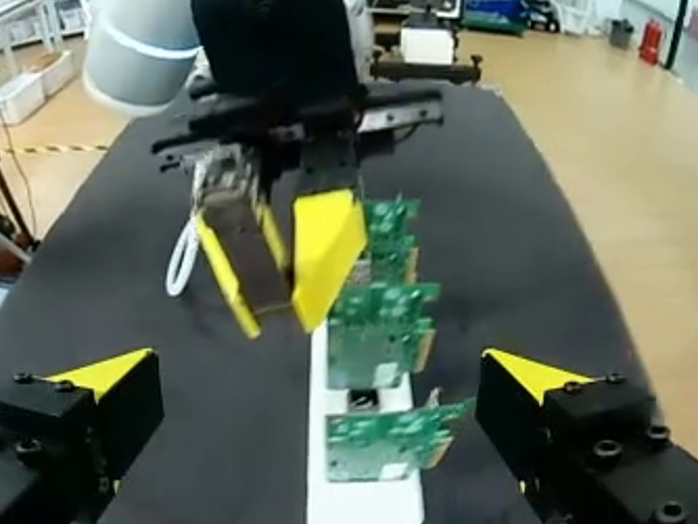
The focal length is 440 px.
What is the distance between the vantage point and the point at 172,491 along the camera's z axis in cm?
28.6

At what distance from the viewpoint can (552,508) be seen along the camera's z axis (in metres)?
0.070

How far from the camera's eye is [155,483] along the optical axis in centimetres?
28.9

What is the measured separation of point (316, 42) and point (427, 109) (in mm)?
56

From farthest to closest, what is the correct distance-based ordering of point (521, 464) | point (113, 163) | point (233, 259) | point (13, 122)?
1. point (13, 122)
2. point (113, 163)
3. point (233, 259)
4. point (521, 464)

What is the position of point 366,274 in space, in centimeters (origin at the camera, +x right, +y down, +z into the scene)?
(1.0, 0.7, 25.0)

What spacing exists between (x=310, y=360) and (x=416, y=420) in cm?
18.9

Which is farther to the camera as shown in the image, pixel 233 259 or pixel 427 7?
pixel 427 7

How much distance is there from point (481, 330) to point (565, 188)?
163.1cm

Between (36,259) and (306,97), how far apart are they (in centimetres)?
46.3

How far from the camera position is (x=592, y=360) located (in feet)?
1.200

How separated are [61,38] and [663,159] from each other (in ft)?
17.415

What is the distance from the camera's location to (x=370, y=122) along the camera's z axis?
183 mm

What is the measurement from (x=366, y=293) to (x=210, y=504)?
0.201 m

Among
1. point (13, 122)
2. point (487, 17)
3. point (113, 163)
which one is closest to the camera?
point (113, 163)

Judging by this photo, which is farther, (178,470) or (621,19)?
(621,19)

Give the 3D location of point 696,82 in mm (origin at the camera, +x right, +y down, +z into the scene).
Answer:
(3154, -1468, 2800)

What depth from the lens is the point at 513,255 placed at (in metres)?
0.464

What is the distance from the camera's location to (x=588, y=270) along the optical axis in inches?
17.45

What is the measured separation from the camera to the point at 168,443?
0.314m

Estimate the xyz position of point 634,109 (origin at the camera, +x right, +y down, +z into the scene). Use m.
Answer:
(1.908, -0.942, 2.360)

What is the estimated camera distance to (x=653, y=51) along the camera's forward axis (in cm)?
310.8

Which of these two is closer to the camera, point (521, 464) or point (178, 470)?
point (521, 464)
